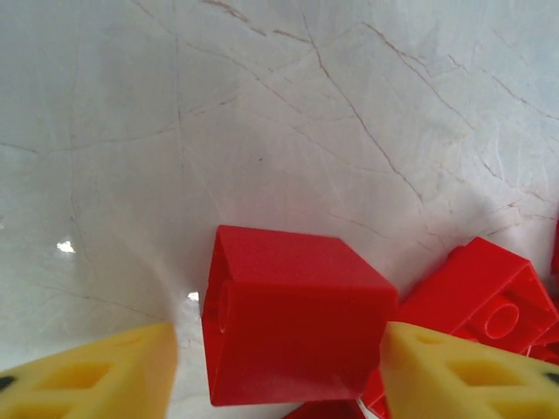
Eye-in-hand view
Q: Tell me the distance from the viewpoint to the point at <378, 398>. (in m) Round it. Digits only.
A: 0.10
Q: How far does the point at <37, 294> lie from the point of view of this shot, in m? Round it. Digits only.
A: 0.09
Q: Need depth of the point at <537, 228> from the camera. (in m) Round it. Digits only.
A: 0.13
Q: Give me the range from the camera to the point at <199, 226>. (in m) Round it. Digits only.
A: 0.09
Q: i need the depth for the point at <239, 40>
(in m) Round it. Digits only.
A: 0.08
Q: distance the point at <199, 226> and the point at <25, 103>
(in m) Round it. Digits only.
A: 0.05
Q: The point at <100, 127> from the point at <378, 398>, distance, in m? Round it. Digits only.
A: 0.10
Q: Depth reading at the point at <100, 127>, in m? Round it. Digits only.
A: 0.08
